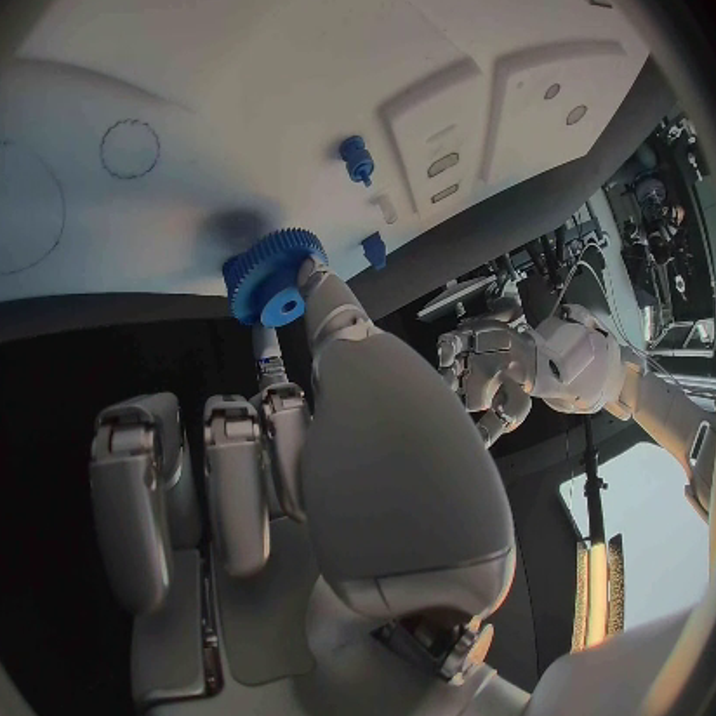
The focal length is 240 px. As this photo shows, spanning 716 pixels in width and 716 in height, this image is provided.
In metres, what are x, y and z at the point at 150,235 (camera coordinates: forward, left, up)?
(0.083, 0.103, 0.052)

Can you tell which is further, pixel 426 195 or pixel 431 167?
pixel 426 195

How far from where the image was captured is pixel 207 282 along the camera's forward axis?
0.490 feet

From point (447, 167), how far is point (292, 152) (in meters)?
0.107

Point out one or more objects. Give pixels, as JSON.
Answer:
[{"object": "gear", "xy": [275, 277]}, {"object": "board", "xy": [232, 79]}]

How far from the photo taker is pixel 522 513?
1765 millimetres

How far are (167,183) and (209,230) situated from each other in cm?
4.0

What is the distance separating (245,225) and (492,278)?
1708 millimetres

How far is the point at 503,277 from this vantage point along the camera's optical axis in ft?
4.232

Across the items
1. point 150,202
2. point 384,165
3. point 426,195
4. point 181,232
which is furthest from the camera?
point 426,195

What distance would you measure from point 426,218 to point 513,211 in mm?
177

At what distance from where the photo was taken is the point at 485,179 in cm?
17.0

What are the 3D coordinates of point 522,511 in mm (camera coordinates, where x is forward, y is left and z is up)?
(1780, -1622, -1143)

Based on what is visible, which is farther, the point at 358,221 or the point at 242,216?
the point at 358,221

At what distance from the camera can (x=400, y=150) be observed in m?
0.112

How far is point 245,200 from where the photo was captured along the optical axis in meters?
0.105

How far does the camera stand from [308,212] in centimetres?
14.2

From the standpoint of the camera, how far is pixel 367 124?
9.6 cm
